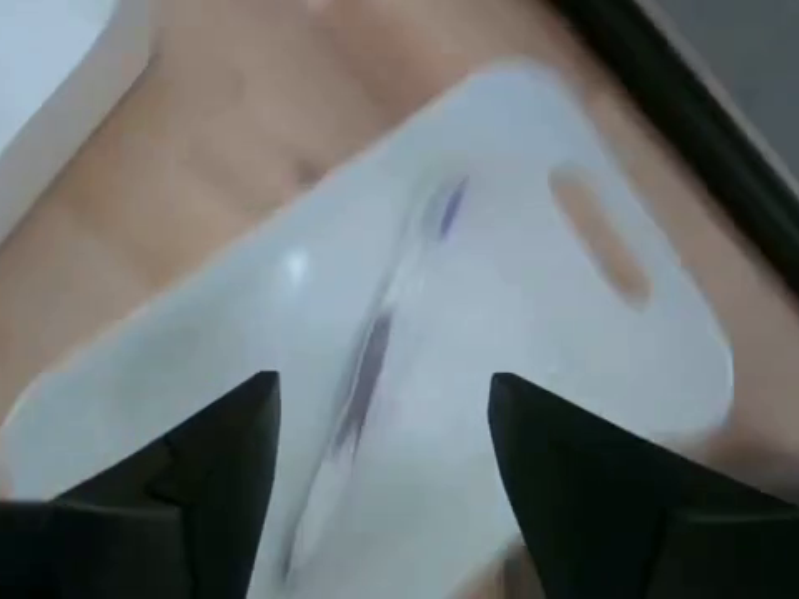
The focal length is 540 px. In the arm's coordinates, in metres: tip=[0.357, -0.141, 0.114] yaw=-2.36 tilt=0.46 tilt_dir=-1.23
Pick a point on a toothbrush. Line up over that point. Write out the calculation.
Toothbrush: at (425, 233)
Spot straight below the gripper: (302, 361)
Gap right in the image ≈ 0.053 m
Gap up in the image ≈ 0.055 m
Image right, in the arm's axes = (cos(yaw), sin(yaw)) = (cos(-2.36), sin(-2.36)) = (-0.710, -0.704)
Image up, in the arm's axes = (-sin(yaw), cos(yaw)) = (0.704, -0.710)
Move = gap right × image right + gap up × image up = 0.053 × (-0.710, -0.704) + 0.055 × (0.704, -0.710) = (0.001, -0.076) m
New position = tip + move = (0.357, -0.141) + (0.001, -0.076) = (0.358, -0.217) m
Distance to move = √(0.001² + (-0.076)²) = 0.076 m
Lined up to begin with (within 0.02 m)? 0.076 ≥ 0.02, so no
